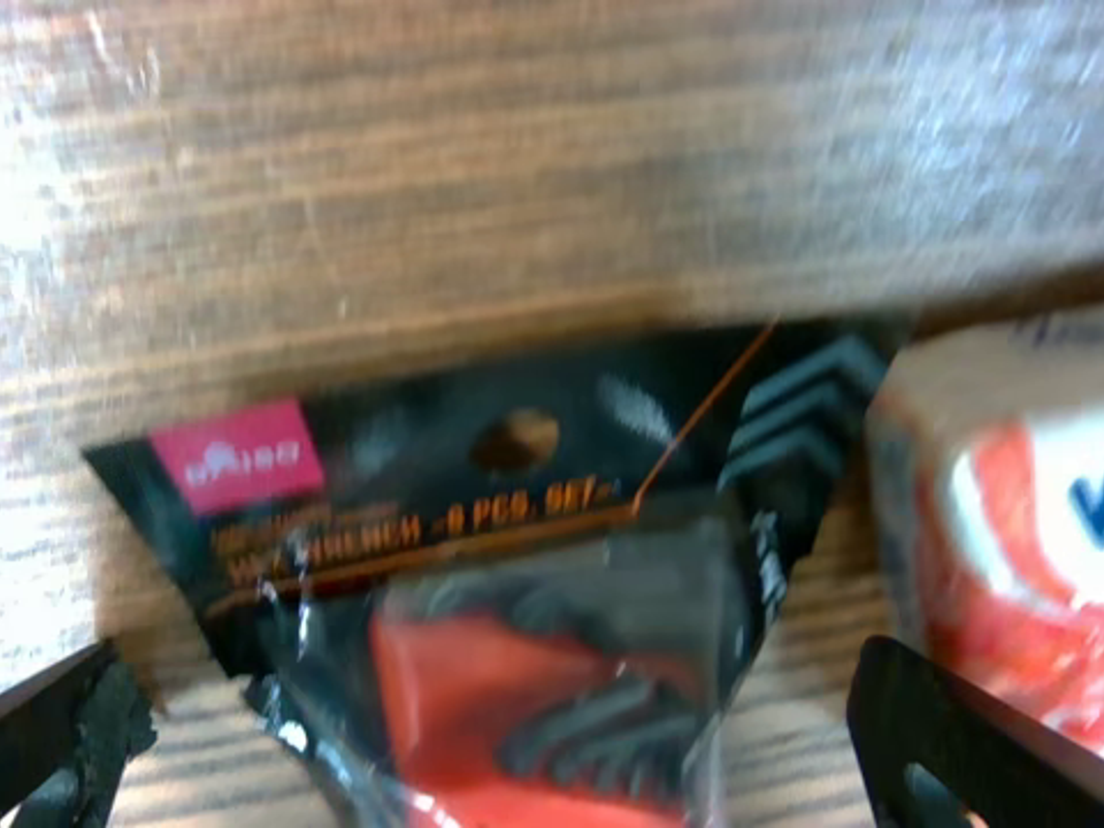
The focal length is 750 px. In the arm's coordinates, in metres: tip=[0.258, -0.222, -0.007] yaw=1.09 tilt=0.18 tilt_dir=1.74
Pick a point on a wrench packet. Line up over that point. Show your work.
Wrench packet: at (479, 548)
Where the gripper would land: (485, 679)
Gap right in the picture: about 0.000 m
Gap up in the picture: about 0.018 m
Picture right, in the arm's axes = (cos(yaw), sin(yaw)) = (cos(1.09), sin(1.09)) = (0.462, 0.887)
Picture up, in the arm's axes = (-sin(yaw), cos(yaw)) = (-0.887, 0.462)
Move = gap right * picture right + gap up * picture up = 0.000 * (0.462, 0.887) + 0.018 * (-0.887, 0.462) = (-0.016, 0.008) m
Goal = tip + move = (0.258, -0.222) + (-0.016, 0.008) = (0.242, -0.214) m
Length of the move = sqrt((-0.016)^2 + 0.008^2) = 0.018 m
Lined up to begin with (within 0.02 m)? 0.018 < 0.02, so yes
